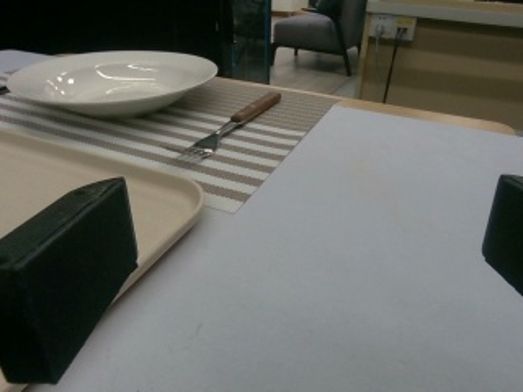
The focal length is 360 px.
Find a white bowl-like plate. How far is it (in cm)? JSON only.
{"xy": [111, 79], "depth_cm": 44.9}
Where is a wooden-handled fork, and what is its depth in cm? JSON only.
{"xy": [232, 124], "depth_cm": 36.5}
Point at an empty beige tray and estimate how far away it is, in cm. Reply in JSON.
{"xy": [12, 188], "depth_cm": 25.0}
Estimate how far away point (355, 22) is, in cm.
309.3
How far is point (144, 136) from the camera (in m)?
0.34
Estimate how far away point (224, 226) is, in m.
0.23
